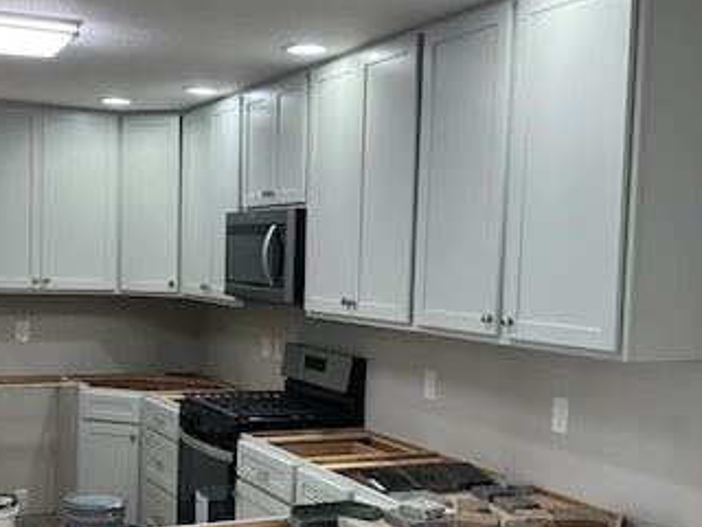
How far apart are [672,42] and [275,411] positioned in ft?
7.81

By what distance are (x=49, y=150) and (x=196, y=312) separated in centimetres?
141

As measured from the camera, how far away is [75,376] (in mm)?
5917

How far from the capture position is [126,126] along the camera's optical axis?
5.67m

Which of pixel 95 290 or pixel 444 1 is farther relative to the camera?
pixel 95 290

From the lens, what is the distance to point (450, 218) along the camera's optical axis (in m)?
3.34

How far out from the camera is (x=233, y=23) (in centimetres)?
354

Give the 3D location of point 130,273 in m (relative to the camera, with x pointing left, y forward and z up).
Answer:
(1.25, 5.66, -0.06)

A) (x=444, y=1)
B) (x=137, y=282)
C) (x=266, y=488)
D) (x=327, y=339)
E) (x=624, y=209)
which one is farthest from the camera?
(x=137, y=282)

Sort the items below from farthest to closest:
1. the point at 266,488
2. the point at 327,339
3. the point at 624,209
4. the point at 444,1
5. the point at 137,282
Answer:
the point at 137,282, the point at 327,339, the point at 266,488, the point at 444,1, the point at 624,209

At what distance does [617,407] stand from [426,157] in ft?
3.39

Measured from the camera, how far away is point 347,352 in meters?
4.59

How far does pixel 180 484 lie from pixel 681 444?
2.56 meters

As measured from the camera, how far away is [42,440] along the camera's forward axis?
569cm

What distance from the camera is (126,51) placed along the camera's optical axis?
4041mm

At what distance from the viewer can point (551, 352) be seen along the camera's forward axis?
3187mm

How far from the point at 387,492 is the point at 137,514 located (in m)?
2.59

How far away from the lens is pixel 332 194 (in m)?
4.03

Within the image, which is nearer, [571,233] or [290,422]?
[571,233]

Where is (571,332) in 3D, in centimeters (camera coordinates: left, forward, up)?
(-60, 282, -19)

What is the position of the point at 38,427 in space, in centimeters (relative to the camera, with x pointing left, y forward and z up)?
(181, 567, -94)

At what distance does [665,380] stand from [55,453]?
12.9 ft

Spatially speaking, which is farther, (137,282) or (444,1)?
(137,282)
